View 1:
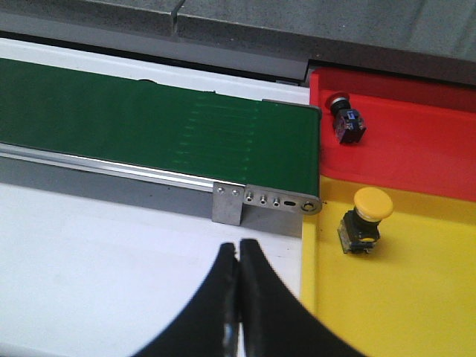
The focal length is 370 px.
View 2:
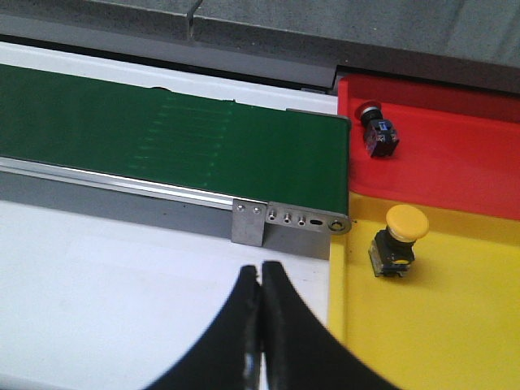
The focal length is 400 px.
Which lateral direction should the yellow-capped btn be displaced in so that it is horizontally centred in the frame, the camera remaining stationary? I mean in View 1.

left

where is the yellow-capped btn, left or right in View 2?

right

